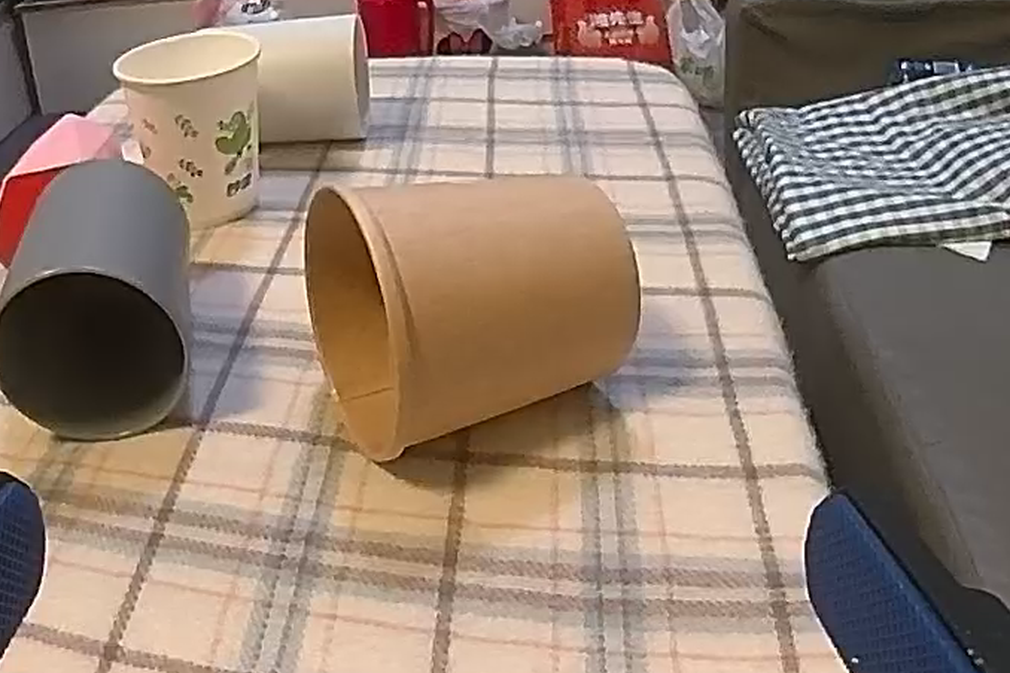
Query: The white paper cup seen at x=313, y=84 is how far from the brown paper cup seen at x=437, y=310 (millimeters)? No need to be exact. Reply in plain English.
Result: The real-world distance between the brown paper cup seen at x=437, y=310 and the white paper cup seen at x=313, y=84 is approximately 261 millimeters.
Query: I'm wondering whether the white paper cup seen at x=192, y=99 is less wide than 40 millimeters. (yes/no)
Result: no
